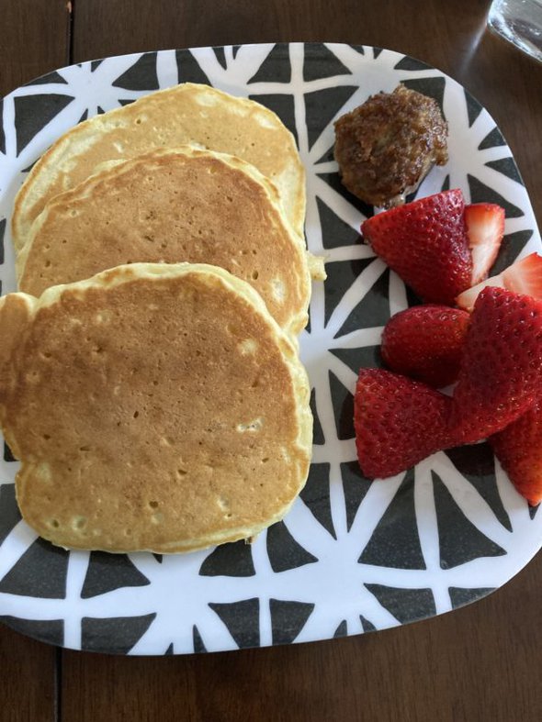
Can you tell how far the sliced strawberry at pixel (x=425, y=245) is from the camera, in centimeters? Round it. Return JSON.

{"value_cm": 37}

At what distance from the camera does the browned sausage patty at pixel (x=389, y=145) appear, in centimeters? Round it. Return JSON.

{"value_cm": 38}

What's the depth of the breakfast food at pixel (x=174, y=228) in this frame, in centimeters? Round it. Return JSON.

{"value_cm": 36}

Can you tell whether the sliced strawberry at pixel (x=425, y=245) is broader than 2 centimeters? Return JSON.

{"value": true}

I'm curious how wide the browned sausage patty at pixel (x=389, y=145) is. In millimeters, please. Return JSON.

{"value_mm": 49}

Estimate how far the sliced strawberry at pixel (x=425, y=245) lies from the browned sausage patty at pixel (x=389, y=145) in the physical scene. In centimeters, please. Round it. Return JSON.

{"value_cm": 4}

